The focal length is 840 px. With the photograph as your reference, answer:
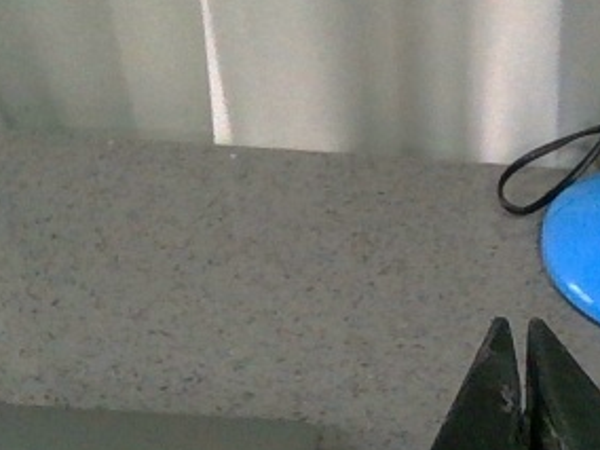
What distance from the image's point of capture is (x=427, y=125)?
54.0 centimetres

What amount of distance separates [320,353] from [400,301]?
51mm

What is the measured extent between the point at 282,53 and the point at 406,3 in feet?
0.266

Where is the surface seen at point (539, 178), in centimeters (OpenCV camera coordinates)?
(14.3, -2.7, 49.0)

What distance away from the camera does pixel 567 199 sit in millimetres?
451

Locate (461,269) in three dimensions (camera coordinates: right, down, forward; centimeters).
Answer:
(8.4, 2.3, 43.5)

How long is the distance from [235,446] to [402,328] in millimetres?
98

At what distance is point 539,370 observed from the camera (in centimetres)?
8.5

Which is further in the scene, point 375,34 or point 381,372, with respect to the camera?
point 375,34

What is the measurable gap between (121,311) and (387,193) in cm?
16.2

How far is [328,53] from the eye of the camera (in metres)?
0.489

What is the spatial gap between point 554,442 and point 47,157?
1.657 feet

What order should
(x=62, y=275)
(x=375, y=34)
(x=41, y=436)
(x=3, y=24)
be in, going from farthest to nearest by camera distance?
(x=3, y=24) → (x=375, y=34) → (x=62, y=275) → (x=41, y=436)

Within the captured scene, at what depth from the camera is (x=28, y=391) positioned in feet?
1.296

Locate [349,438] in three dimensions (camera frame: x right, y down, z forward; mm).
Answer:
(22, 88, 359)

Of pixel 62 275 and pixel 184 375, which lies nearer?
pixel 184 375

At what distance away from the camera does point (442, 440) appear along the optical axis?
0.254 ft

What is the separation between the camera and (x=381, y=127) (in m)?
0.534

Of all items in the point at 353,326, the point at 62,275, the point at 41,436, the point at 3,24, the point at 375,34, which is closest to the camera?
the point at 41,436

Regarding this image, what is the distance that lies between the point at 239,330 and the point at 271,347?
2.0 centimetres

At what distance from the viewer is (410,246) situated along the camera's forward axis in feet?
1.487

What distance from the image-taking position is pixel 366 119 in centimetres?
52.5

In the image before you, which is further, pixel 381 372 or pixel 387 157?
pixel 387 157
